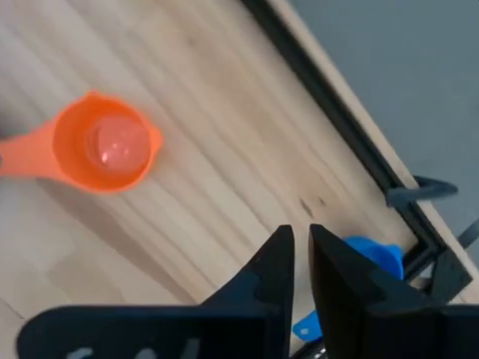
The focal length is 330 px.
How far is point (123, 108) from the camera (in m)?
0.294
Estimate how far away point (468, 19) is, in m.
1.272
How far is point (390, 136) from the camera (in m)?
1.269
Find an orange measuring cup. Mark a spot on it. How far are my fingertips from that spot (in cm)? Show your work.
Where the fingertips would meet: at (303, 236), depth ≈ 10.9 cm
Orange measuring cup: at (92, 149), depth ≈ 33.1 cm
Ahead = object depth − fingertip depth = 33.1 − 10.9 = 22.2 cm
Right of the fingertips ≈ -19.4 cm
Down from the fingertips ≈ -5.1 cm
Straight-line distance = √(ahead² + right² + down²) = √(22.2² + (-19.4)² + (-5.1)²) = 29.9 cm
